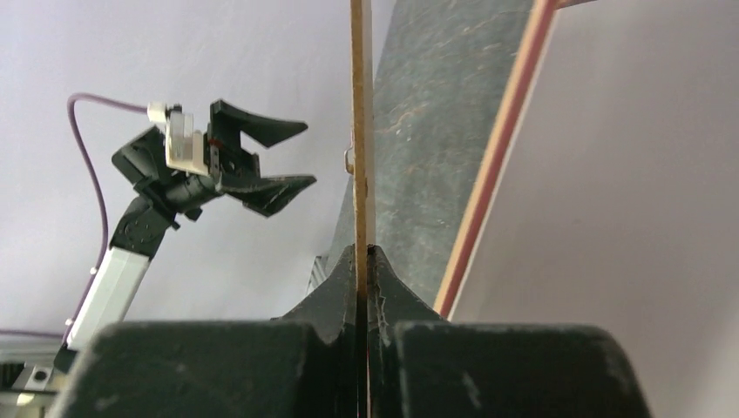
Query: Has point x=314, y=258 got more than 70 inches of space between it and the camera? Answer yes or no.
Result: no
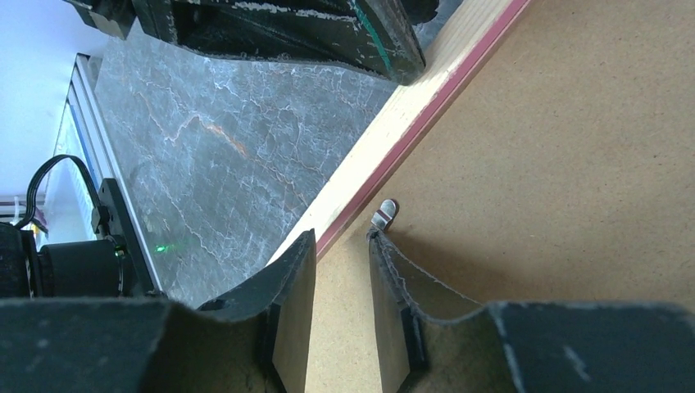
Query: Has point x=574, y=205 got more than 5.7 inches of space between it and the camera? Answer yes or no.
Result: no
